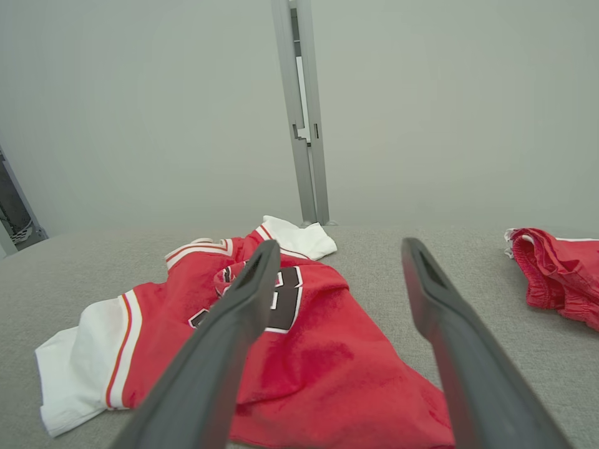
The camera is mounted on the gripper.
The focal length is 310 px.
**Does the gap between the lens and the point at (224, 97) exceed 150 cm? Write 1 for yes and 0 for no.**
0

**Which is at a greater distance from the camera, the point at (246, 287) or the jersey seen at (304, 349)?**
the jersey seen at (304, 349)

**What's the depth to the point at (508, 316)? Give it in cm.**
28.3 cm

**Tell me if the point at (457, 386) is nearer to the camera than 3 cm. Write 1 for yes and 0 for no.**
0

**Estimate depth: the point at (55, 106). Give it in cm.**
89.8 cm

**Measure how far the jersey seen at (304, 349) and the point at (55, 106) are from each other. Give it in cm.**
104.9 cm

**In this picture, how far from the camera is the point at (438, 246)? Give it in cm.**
42.0 cm

